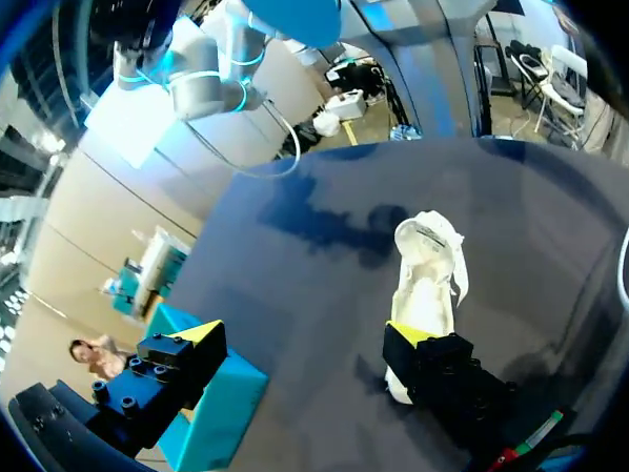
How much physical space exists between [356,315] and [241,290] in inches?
12.71

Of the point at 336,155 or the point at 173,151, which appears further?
the point at 173,151

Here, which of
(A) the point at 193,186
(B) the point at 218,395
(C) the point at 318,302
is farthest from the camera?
(A) the point at 193,186

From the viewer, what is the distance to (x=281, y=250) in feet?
1.79

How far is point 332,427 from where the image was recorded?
262 millimetres

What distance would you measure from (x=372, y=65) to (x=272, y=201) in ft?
6.97

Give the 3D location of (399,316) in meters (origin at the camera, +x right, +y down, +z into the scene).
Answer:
(0.098, 0.093, 0.232)

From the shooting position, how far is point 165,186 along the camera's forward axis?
1.71 m

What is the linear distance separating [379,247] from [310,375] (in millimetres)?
268

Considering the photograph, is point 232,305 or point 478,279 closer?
point 478,279

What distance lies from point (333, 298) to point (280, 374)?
0.610 ft

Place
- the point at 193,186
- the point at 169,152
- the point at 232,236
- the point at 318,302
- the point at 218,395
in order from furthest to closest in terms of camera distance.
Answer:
the point at 193,186
the point at 169,152
the point at 232,236
the point at 318,302
the point at 218,395

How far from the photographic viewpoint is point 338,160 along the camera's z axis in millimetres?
625

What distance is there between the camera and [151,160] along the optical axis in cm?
154.4

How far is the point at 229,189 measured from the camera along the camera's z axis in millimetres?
952

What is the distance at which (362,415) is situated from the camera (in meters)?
0.26

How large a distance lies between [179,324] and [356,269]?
416mm

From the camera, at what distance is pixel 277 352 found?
39.6 cm

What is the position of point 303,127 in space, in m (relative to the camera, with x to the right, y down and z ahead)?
(-0.115, -1.217, 2.289)

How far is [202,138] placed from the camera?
180.9 centimetres

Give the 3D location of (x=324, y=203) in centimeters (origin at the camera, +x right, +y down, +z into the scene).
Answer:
(2.5, -8.2, 55.7)

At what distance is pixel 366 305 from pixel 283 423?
27.6 cm

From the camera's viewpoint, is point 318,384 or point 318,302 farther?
point 318,302
